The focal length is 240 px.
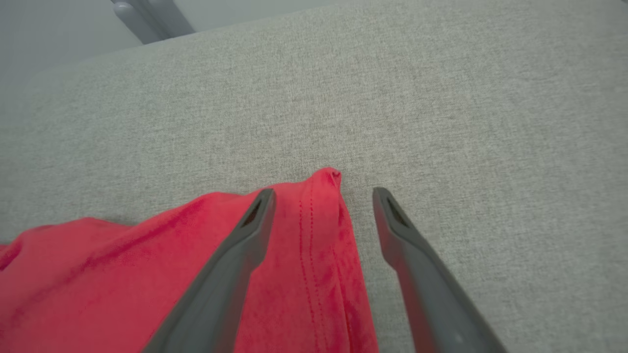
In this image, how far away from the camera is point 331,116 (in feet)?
0.506

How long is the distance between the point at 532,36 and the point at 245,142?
21.2 cm

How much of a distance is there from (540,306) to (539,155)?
0.082 metres

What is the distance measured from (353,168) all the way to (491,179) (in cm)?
7.7

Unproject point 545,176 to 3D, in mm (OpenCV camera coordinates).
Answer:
(131, 0, 133)

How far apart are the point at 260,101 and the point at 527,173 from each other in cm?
16.7

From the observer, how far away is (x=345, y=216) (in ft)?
0.423

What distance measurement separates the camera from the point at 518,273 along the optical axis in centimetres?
12.0

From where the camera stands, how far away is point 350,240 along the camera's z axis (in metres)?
0.128

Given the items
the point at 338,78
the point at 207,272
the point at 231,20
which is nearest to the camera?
the point at 207,272

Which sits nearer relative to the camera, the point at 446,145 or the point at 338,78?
the point at 446,145

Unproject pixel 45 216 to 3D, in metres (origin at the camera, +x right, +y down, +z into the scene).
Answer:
(-0.177, 0.027, 0.152)

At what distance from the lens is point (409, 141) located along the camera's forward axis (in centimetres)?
14.5

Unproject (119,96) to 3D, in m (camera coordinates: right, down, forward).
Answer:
(-0.147, -0.060, 0.179)

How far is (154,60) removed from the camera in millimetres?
189

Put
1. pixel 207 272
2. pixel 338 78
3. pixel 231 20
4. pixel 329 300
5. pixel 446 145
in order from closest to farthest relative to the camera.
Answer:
pixel 207 272
pixel 329 300
pixel 446 145
pixel 338 78
pixel 231 20

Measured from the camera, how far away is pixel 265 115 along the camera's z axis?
159 millimetres

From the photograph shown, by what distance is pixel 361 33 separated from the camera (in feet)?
0.577

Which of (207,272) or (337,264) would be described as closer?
(207,272)

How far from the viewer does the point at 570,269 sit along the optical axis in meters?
0.118

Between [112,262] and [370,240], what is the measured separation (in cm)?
14.6

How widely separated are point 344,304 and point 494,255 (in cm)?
8.1

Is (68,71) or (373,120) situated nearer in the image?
(373,120)
